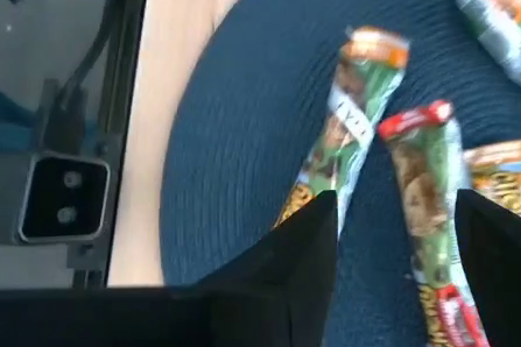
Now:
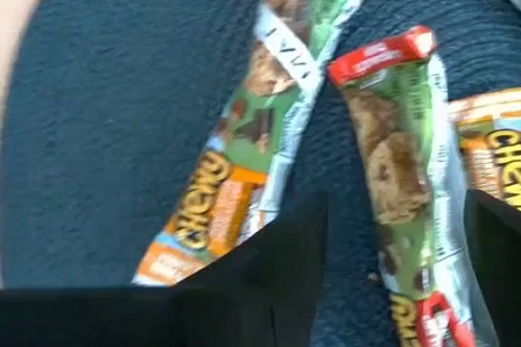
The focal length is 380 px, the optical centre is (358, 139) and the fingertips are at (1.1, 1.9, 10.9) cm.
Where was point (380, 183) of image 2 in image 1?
[412, 207]
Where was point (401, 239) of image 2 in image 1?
[426, 246]
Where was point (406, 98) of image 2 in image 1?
[430, 149]
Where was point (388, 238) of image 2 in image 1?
[417, 245]
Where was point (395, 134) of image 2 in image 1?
[423, 174]
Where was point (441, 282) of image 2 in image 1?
[454, 278]
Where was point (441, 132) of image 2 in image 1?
[455, 172]
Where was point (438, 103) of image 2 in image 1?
[453, 152]
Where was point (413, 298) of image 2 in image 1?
[433, 287]
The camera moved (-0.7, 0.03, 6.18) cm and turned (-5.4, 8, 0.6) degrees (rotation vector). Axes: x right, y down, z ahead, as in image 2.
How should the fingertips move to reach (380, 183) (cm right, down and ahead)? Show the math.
Same point in image 1: (412, 207)
Lens distortion: small
Corrected for the turn = (412, 207) rotated by (5.4, -8, -0.6) degrees = (359, 170)
Shift in x = 359 - 380 = -21 px
Pixels from centre = 359 - 358 = 1 px
Depth = (focal length * move right - pixels from centre * move ahead) / shift = (380 * (-0.7) - 1 * 6.18) / (-21) = (-266 - 6.18) / (-21) = -272.18 / (-21) = 13.0 cm
Right of the camera = (x - centre x) * depth / focal length = (380 - 358) * 13.0 / 380 = 0.8 cm
Down from the camera = (y - centre y) * depth / focal length = (183 - 139) * 13.0 / 380 = 1.5 cm
Offset = (right, down, depth) - fingertips = (0.8, 1.5, 13.0) - (1.1, 1.9, 10.9) = (-0.3, -0.4, 2.1) cm
Between the fingers? no
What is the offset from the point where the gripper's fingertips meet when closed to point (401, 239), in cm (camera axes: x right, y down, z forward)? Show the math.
Same point in image 1: (426, 246)
Lens distortion: small
Corrected for the turn = (426, 246) rotated by (5.4, -8, -0.6) degrees = (372, 206)
Shift in y = 206 - 239 = -33 px
Pixels from centre = 206 - 139 = 67 px
Depth = (focal length * move down - pixels from centre * move ahead) / shift = (380 * 0.03 - 67 * 6.18) / (-33) = (11.4 - 414.06) / (-33) = -402.66 / (-33) = 12.2 cm
Right of the camera = (x - centre x) * depth / focal length = (401 - 358) * 12.2 / 380 = 1.4 cm
Down from the camera = (y - centre y) * depth / focal length = (239 - 139) * 12.2 / 380 = 3.2 cm
Offset = (right, down, depth) - fingertips = (1.4, 3.2, 12.2) - (1.1, 1.9, 10.9) = (0.3, 1.3, 1.3) cm
Between the fingers? maybe
